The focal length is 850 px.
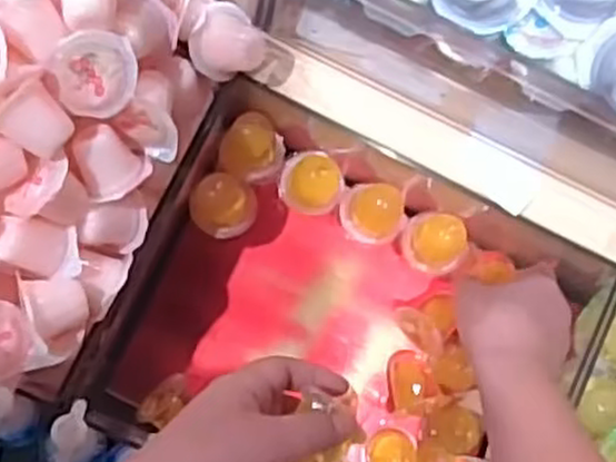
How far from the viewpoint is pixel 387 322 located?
66.8 centimetres

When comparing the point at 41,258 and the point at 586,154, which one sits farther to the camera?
the point at 586,154

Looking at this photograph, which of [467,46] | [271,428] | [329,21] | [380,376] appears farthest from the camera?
[380,376]

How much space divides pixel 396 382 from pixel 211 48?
289 millimetres

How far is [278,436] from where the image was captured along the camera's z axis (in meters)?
0.41

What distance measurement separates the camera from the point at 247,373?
1.481 feet

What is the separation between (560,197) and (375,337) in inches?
7.00

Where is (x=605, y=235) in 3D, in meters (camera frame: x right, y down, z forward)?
(0.209, 0.003, 0.595)

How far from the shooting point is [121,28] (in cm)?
49.7

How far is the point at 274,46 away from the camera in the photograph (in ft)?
1.88

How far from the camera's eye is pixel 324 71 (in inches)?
22.91

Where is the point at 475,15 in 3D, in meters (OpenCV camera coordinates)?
(0.086, -0.111, 0.441)

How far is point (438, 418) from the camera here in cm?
65.5

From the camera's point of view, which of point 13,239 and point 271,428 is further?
point 13,239

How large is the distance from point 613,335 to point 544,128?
0.543 feet

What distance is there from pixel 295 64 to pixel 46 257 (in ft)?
0.68

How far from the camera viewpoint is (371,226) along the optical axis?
623 mm

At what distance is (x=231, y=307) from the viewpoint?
65.8 centimetres

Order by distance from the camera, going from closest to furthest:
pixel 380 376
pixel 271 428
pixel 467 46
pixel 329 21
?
pixel 271 428, pixel 467 46, pixel 329 21, pixel 380 376

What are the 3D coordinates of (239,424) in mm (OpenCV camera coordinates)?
(-33, 94, 408)

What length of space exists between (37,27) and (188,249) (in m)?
0.23

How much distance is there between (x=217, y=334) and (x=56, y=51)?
0.26 meters
